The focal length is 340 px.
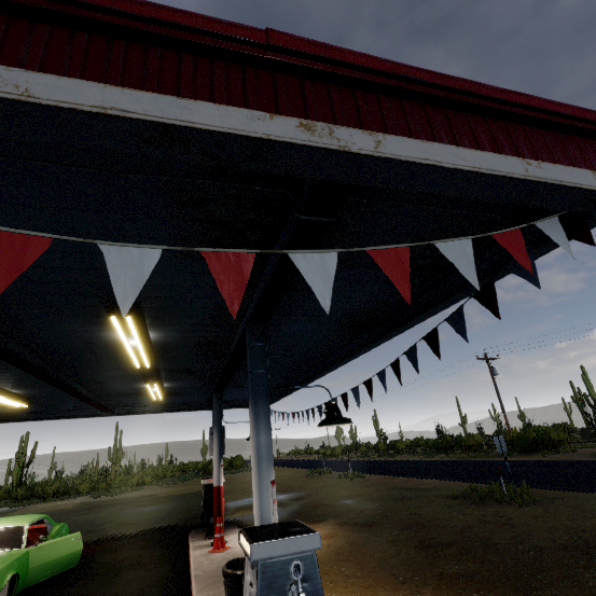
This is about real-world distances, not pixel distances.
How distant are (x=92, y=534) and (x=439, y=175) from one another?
1665 cm

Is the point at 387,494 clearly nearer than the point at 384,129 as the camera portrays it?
No

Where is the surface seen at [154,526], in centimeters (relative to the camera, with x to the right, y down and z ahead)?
(-557, 884, 1304)

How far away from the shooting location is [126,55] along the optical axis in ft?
5.96

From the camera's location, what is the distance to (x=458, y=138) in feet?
7.89

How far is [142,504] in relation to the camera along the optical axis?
20.5m

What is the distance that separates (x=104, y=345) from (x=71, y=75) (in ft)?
16.4

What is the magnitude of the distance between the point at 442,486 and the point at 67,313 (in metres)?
15.7

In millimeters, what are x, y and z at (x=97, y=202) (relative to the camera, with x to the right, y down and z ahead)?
(-1521, -726, 2559)

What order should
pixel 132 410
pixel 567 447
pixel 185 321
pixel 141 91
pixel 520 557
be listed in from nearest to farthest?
pixel 141 91 → pixel 185 321 → pixel 520 557 → pixel 132 410 → pixel 567 447

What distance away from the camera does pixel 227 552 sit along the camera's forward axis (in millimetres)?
8210

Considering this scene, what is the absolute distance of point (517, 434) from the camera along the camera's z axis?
94.2ft

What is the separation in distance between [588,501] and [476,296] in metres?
9.61

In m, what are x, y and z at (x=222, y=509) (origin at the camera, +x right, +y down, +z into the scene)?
(-2.07, 5.74, 9.23)

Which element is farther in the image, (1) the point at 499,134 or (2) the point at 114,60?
(1) the point at 499,134

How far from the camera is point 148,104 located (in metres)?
1.70

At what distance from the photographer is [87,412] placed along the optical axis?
40.3 ft

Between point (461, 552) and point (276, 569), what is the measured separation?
6.08m

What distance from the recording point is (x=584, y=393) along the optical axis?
154ft

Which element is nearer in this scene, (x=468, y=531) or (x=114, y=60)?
(x=114, y=60)

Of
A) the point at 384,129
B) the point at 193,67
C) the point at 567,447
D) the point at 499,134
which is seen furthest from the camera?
the point at 567,447

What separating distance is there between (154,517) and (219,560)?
9416 mm

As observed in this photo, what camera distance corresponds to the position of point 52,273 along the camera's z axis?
3.42 m
